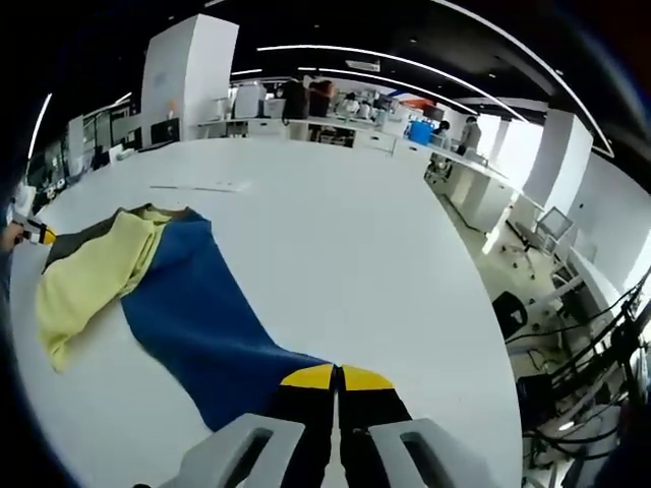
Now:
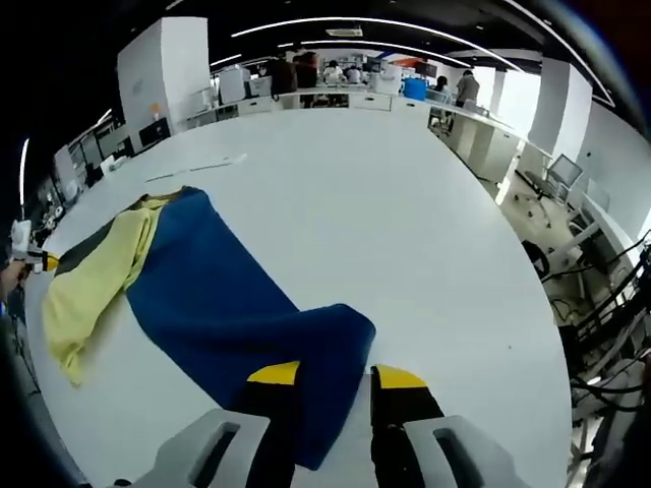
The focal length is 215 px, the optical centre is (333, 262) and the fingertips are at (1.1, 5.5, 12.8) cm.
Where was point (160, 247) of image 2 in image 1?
[159, 266]
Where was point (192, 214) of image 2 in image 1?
[193, 240]
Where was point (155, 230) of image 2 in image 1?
[156, 248]
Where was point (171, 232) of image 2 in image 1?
[171, 253]
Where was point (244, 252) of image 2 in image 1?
[236, 288]
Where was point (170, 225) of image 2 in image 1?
[171, 246]
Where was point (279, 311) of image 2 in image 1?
[259, 344]
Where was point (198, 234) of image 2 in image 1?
[196, 261]
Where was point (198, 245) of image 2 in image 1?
[195, 271]
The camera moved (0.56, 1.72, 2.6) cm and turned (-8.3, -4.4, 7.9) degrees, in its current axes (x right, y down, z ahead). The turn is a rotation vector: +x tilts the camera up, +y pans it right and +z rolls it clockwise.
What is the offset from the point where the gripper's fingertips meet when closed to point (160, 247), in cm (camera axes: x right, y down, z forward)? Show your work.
Match in image 1: (159, 266)
Lens distortion: too large to triangulate
Estimated depth ~ 17.7 cm
Right of the camera ~ -18.7 cm
Down from the camera ~ -1.6 cm
Offset = (right, down, depth) - fingertips = (-18.7, -1.6, 17.7) - (1.1, 5.5, 12.8) = (-19.8, -7.1, 4.9) cm
Is that point where the fingertips would close? no
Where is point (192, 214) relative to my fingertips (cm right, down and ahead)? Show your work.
Match in image 1: (193, 240)
Lens distortion: too large to triangulate
Estimated depth ~ 21.1 cm
Right of the camera ~ -16.6 cm
Down from the camera ~ -5.8 cm
Offset = (right, down, depth) - fingertips = (-16.6, -5.8, 21.1) - (1.1, 5.5, 12.8) = (-17.7, -11.3, 8.3) cm
Is that point where the fingertips would close? no
